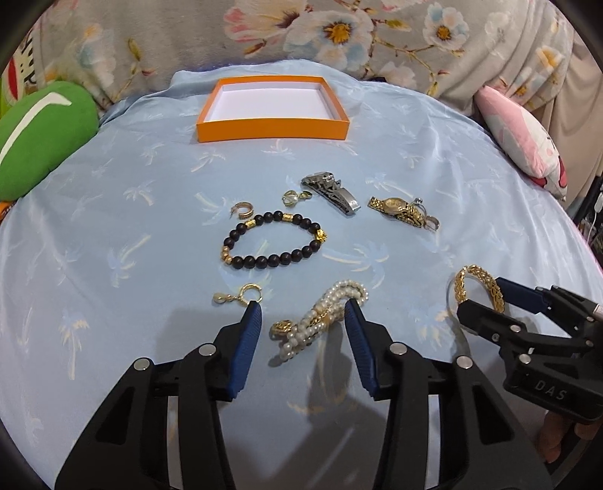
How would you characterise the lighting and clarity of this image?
The scene is adequately lit with soft shadows, and the main objects are reasonably clear.
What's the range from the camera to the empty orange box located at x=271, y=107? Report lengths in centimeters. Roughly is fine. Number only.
36
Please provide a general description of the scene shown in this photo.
Several pieces of jewellery, including a black beaded bracelet and strands of white pearl-like beads, are spread out on a light blue patterned cloth. An open orange box with a white interior lies behind them, with cushions and a floral fabric further back. Dark grippers with blue tips reach in from the bottom and the right side.
